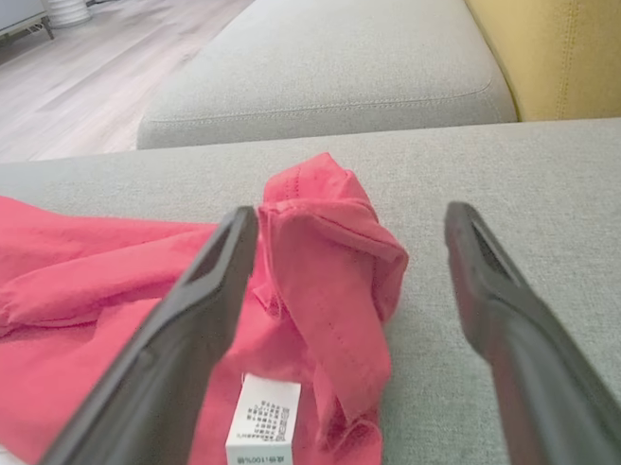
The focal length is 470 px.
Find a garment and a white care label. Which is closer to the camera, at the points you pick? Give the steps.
Garment: pixel (5, 306), depth ≈ 26.6 cm
White care label: pixel (265, 412), depth ≈ 19.4 cm
Depths: 19.4 < 26.6
Closer to the camera: white care label
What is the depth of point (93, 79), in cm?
203.2
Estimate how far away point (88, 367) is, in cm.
23.6
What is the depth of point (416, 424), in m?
0.208
